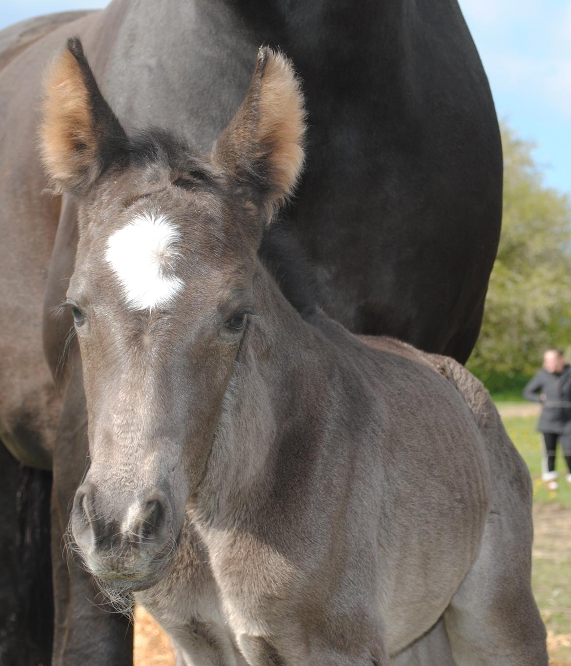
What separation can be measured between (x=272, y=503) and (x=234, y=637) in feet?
1.33

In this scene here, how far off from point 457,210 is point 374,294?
52cm

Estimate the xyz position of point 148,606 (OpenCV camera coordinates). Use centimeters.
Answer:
(-39, 78, 272)

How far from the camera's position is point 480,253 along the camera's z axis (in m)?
4.06

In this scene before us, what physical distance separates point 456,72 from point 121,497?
262 cm

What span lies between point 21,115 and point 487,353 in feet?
116

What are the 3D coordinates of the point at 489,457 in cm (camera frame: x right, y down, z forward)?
(77, 47, 361)

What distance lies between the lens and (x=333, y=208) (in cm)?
358

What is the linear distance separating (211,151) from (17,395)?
1.89 metres

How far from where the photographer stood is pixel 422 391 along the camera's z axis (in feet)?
11.2

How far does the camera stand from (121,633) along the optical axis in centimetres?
352

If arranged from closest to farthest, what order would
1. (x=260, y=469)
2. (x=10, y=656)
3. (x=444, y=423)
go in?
(x=260, y=469)
(x=444, y=423)
(x=10, y=656)

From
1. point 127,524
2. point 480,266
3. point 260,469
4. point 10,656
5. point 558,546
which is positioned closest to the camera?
point 127,524

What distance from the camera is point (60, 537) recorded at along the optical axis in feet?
12.2

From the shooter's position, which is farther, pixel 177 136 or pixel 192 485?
pixel 177 136

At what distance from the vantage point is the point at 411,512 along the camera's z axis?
119 inches

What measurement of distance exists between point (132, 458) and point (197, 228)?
615mm

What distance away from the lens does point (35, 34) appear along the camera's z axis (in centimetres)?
541

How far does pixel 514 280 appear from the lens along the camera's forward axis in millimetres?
39594

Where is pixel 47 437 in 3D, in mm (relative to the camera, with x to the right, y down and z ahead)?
(-1034, 455, 4156)

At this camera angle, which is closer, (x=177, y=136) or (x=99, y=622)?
(x=177, y=136)

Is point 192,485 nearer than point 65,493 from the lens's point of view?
Yes

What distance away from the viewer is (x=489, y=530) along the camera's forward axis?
343cm
